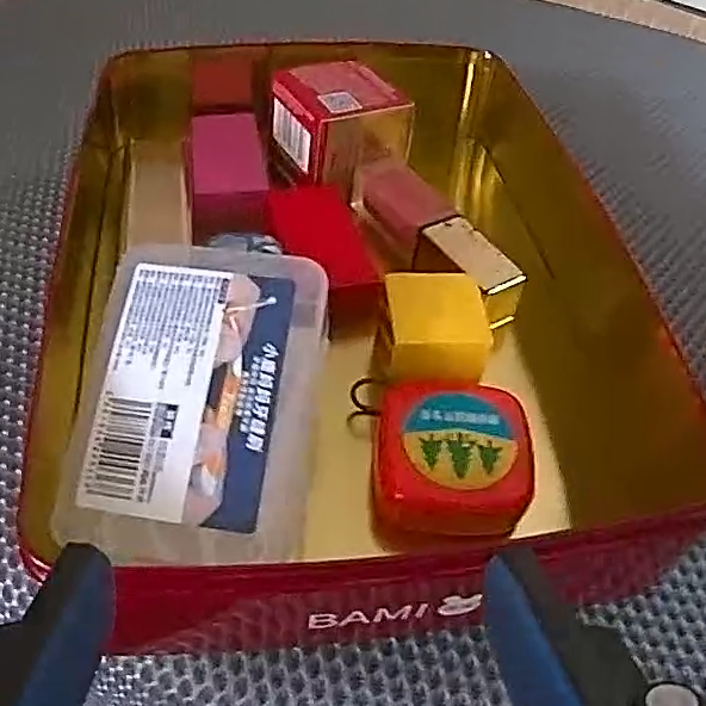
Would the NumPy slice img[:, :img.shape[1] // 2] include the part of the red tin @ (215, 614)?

yes

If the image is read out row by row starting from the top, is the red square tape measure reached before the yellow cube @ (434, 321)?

no

